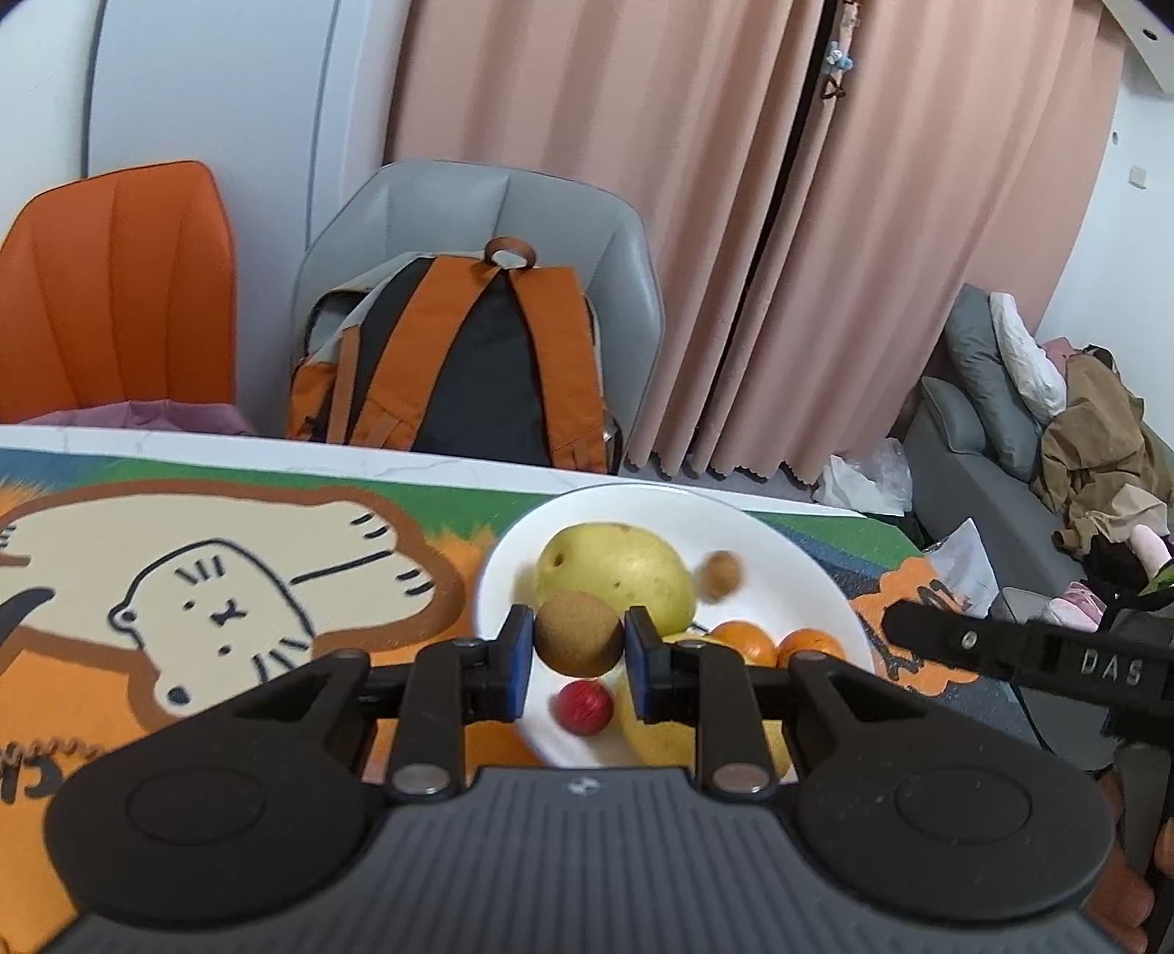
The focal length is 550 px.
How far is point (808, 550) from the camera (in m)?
0.379
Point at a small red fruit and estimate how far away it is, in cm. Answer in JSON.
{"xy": [580, 707], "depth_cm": 21.5}
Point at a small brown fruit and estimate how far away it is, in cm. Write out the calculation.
Location: (577, 627)
Edge pixels: (578, 591), (578, 677)
Apparent size = 677 - 591 = 86 px
True size ≈ 2.3 cm
Depth = focal length * true size / apparent size = 550 * 2.3 / 86 = 14.7 cm
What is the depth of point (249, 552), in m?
0.264
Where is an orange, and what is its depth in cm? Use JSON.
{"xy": [760, 650], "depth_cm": 24.1}
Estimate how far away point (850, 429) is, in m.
1.798
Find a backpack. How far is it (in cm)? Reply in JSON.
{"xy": [458, 356], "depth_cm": 55.7}
